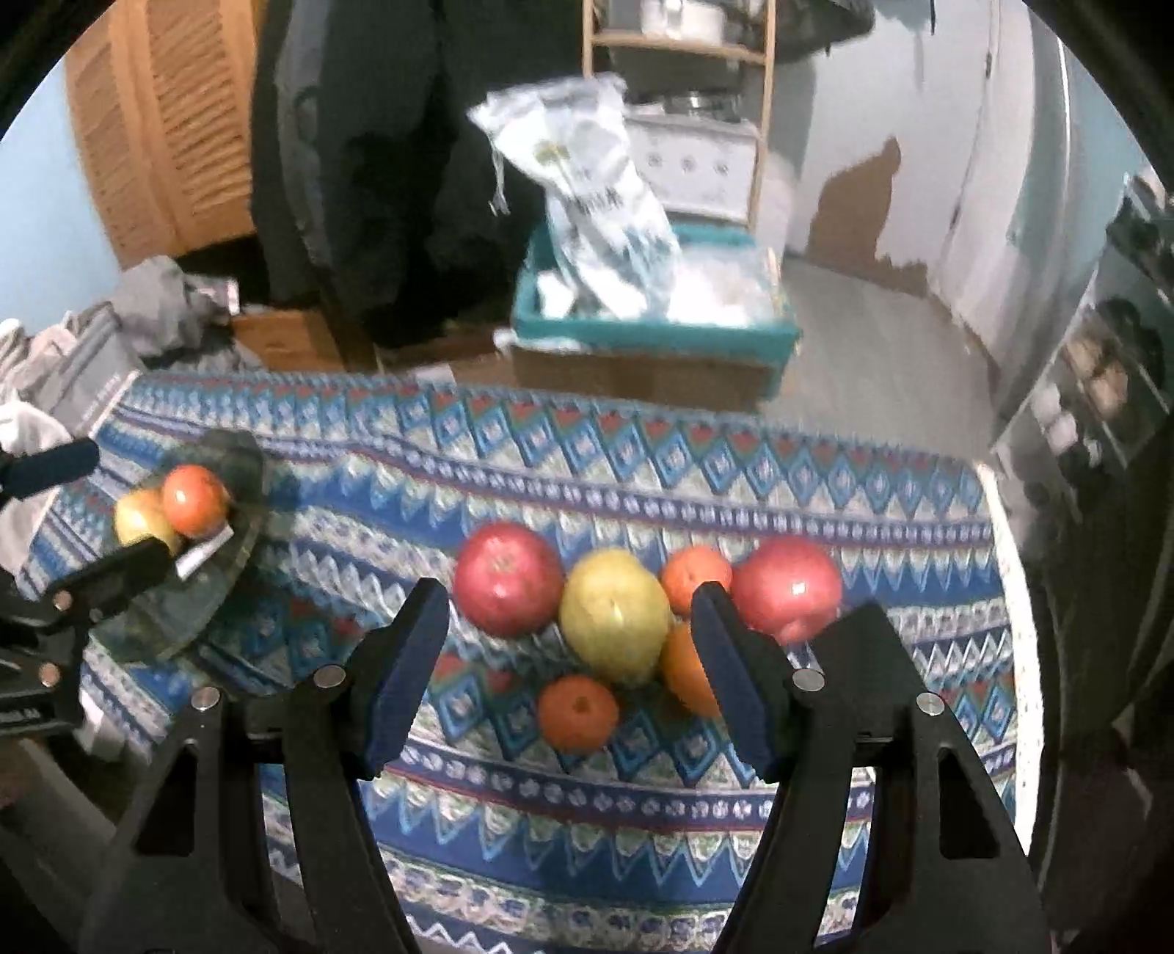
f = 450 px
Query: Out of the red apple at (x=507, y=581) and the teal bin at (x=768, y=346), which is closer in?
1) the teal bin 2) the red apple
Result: 2)
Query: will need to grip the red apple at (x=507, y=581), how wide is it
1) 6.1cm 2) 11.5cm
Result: 1)
